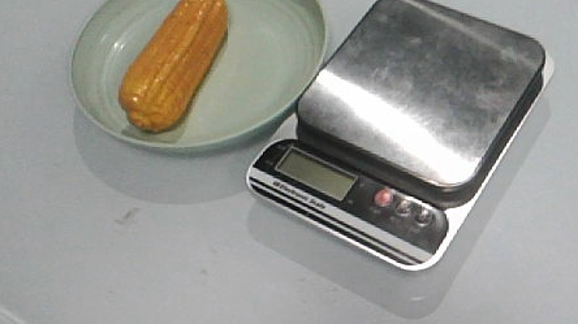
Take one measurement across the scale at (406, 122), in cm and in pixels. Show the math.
True span ≈ 14.1 cm
Opposite edges: (319, 71), (490, 174)
Span in pixels = √((490 - 319)² + (174 - 71)²) = 200 px
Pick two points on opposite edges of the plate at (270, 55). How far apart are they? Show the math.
True span ≈ 19.4 cm
Opposite edges: (73, 89), (324, 20)
Span in pixels = √((324 - 73)² + (89 - 20)²) = 260 px
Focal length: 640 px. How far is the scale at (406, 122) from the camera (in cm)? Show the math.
Distance from the camera = focal length × true span / span in pixels = 640 × 14.1 / 200 = 45.1 cm
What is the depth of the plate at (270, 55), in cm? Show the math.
Distance from the camera = focal length × true span / span in pixels = 640 × 19.4 / 260 = 47.8 cm
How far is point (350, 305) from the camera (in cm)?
40.2
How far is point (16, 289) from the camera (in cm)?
42.3
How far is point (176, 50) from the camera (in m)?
0.46
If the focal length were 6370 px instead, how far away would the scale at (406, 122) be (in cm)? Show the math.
Distance from the camera = focal length × true span / span in pixels = 6370 × 14.1 / 200 = 449.1 cm
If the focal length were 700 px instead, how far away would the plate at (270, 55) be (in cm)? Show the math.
Distance from the camera = focal length × true span / span in pixels = 700 × 19.4 / 260 = 52.2 cm
